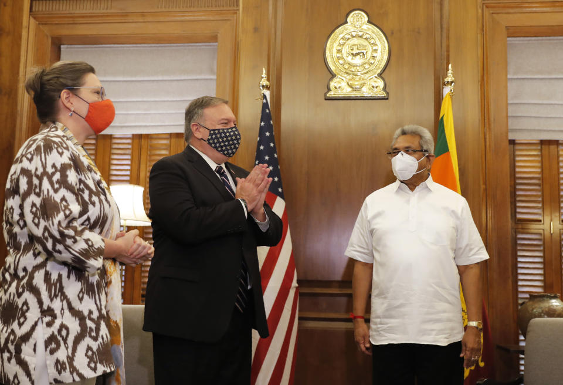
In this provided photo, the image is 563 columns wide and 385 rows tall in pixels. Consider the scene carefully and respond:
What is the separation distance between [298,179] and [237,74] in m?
0.90

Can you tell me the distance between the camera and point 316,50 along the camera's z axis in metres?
3.63

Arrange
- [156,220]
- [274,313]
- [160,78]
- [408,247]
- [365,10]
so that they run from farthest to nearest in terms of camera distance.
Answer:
[160,78]
[365,10]
[274,313]
[408,247]
[156,220]

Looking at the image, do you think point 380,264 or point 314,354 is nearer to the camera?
point 380,264

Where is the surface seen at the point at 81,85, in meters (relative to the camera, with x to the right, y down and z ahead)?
(-0.65, -0.35, 1.77)

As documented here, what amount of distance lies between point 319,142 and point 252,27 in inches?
35.9

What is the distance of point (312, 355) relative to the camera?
11.1 ft

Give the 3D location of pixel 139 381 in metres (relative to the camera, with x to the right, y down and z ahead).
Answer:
(-0.66, 0.87, 2.51)

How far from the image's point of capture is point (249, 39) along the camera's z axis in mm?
3678

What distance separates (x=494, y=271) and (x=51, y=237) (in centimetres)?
287

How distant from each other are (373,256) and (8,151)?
2.85 m

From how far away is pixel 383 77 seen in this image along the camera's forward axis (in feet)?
11.7

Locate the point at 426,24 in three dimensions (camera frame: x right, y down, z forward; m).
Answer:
(0.95, -1.10, 3.57)

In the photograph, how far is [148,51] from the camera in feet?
15.0

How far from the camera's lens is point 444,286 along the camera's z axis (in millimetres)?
2332

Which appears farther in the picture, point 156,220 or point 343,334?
point 343,334

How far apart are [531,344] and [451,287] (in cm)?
64

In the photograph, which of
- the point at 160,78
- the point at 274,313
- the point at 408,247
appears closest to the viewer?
the point at 408,247

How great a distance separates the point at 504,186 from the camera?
11.8 ft

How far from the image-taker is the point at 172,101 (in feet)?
15.3

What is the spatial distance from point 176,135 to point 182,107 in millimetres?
257

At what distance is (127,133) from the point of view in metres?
4.69
